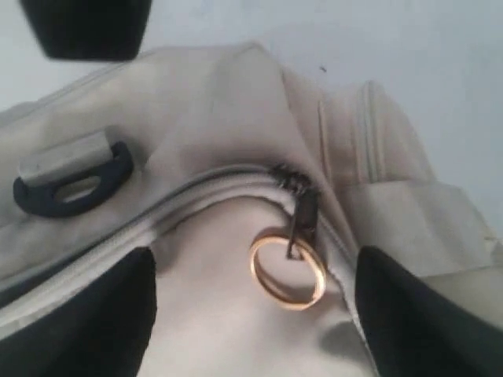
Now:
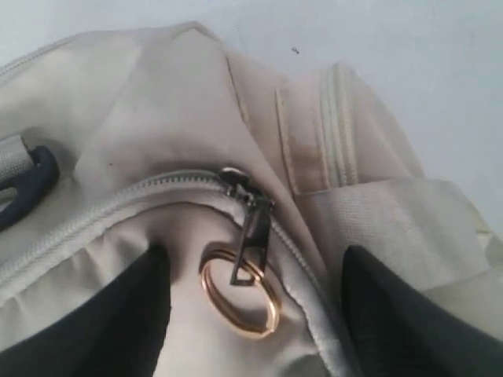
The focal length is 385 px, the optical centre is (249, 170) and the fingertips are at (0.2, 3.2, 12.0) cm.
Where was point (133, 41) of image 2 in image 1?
[206, 57]
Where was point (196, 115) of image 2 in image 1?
[256, 120]
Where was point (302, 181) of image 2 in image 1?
[339, 177]
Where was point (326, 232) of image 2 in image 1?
[358, 221]
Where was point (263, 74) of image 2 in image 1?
[308, 88]
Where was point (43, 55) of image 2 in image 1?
[126, 65]
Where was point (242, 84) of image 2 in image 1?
[293, 95]
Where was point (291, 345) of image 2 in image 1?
[330, 314]
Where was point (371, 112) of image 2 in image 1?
[396, 123]
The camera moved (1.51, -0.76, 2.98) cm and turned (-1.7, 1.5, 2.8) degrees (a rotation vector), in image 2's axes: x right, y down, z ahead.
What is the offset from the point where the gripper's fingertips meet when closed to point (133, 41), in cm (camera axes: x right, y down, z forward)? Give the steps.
In image 1: (206, 57)
Lens distortion: small
Corrected for the turn = (206, 57) rotated by (1.7, -1.5, -2.8) degrees = (189, 47)
Shift in x = 189 - 133 = 56 px
Pixels from centre = 189 - 249 = -60 px
Depth = (focal length * move right - pixels from centre * move ahead) / shift = (385 * 1.51 - (-60) * 2.98) / 56 = (581.35 - (-178.8)) / 56 = 760.15 / 56 = 13.6 cm
Right of the camera = (x - centre x) * depth / focal length = (133 - 249) * 13.6 / 385 = -4.1 cm
Down from the camera = (y - centre y) * depth / focal length = (41 - 170) * 13.6 / 385 = -4.6 cm
Offset = (right, down, depth) - fingertips = (-4.1, -4.6, 13.6) - (0.2, 3.2, 12.0) = (-4.3, -7.8, 1.6) cm
Between the fingers? no
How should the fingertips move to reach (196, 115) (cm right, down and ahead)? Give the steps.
In image 1: (256, 120)
Lens distortion: small
Corrected for the turn = (256, 120) rotated by (1.7, -1.5, -2.8) degrees = (243, 108)
Shift in x = 243 - 196 = 47 px
Pixels from centre = 243 - 249 = -6 px
Depth = (focal length * move right - pixels from centre * move ahead) / shift = (385 * 1.51 - (-6) * 2.98) / 47 = (581.35 - (-17.88)) / 47 = 599.23 / 47 = 12.7 cm
Right of the camera = (x - centre x) * depth / focal length = (196 - 249) * 12.7 / 385 = -1.7 cm
Down from the camera = (y - centre y) * depth / focal length = (115 - 170) * 12.7 / 385 = -1.8 cm
Offset = (right, down, depth) - fingertips = (-1.7, -1.8, 12.7) - (0.2, 3.2, 12.0) = (-1.9, -5.0, 0.7) cm
Between the fingers? no
